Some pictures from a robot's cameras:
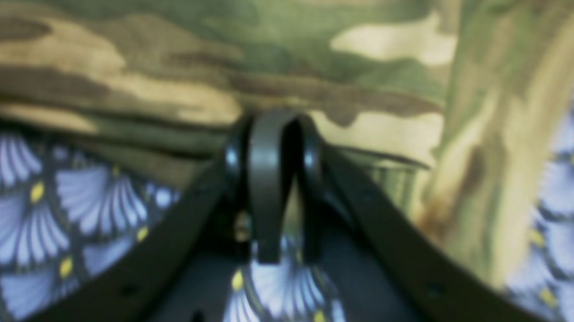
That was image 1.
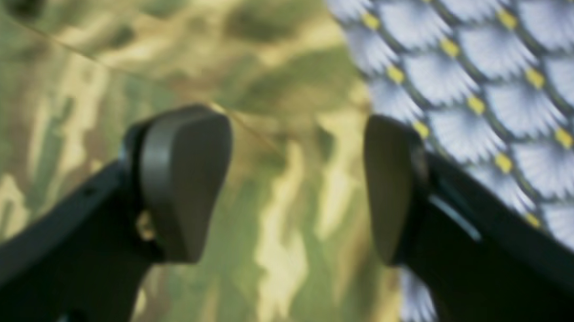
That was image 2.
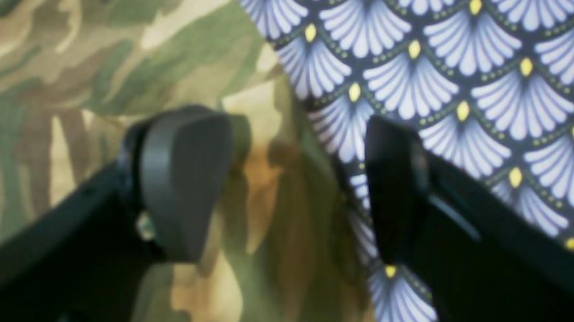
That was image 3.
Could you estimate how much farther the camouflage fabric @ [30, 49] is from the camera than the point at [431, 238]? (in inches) 2.4 inches.
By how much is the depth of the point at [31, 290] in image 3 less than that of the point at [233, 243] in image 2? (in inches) 5.2 inches.
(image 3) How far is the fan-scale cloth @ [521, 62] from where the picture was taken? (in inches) 5.4 inches.
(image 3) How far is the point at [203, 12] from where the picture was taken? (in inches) 5.6 inches.
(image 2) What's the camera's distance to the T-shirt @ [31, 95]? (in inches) 8.3 inches.
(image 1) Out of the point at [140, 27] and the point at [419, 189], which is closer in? The point at [140, 27].
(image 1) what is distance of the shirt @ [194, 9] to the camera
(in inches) 5.1 inches.
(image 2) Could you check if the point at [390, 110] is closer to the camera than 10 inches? Yes.
